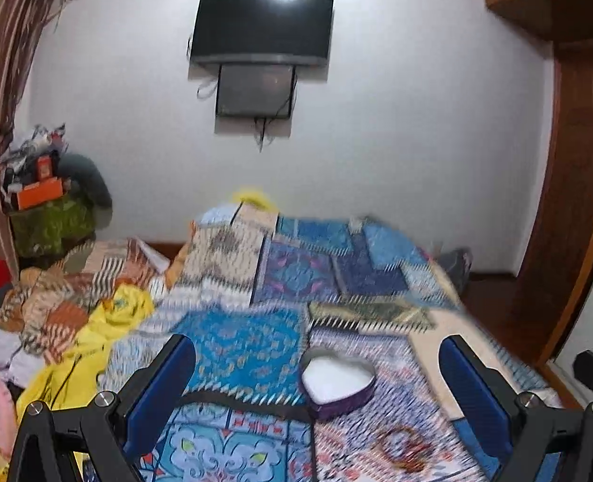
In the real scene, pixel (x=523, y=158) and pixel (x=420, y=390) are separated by 2.08 meters, point to point.
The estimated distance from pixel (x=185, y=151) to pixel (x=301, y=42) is 0.86 meters.
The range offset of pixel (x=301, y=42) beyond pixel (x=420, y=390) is 0.92 meters.
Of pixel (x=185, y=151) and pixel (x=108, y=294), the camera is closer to pixel (x=108, y=294).
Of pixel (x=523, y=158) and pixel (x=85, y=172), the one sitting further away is pixel (x=523, y=158).
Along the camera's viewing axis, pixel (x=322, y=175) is 1.59 meters out.
